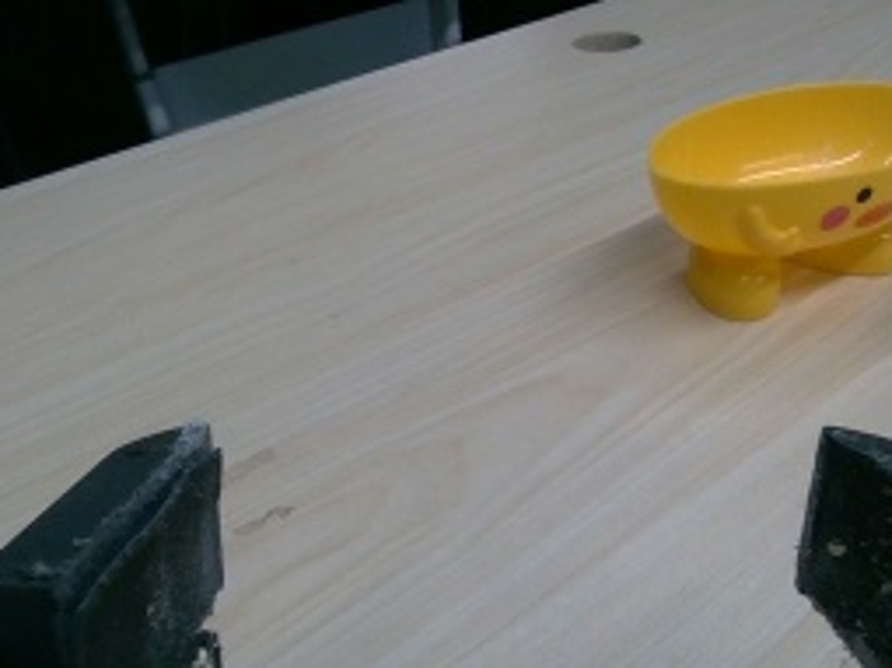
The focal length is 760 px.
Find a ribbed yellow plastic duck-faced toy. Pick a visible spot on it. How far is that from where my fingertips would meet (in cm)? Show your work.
Where the fingertips would meet: pixel (509, 470), depth ≈ 11.4 cm
Ribbed yellow plastic duck-faced toy: pixel (746, 197), depth ≈ 25.1 cm
Ahead = object depth - fingertip depth = 25.1 - 11.4 = 13.7 cm
Right of the fingertips ≈ 9.1 cm
Down from the fingertips ≈ -8.1 cm
Total distance = sqrt(ahead^2 + right^2 + down^2) = sqrt(13.7^2 + 9.1^2 + (-8.1)^2) = 18.3 cm
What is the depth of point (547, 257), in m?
0.34
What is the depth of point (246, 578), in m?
0.22
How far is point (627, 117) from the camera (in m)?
0.44
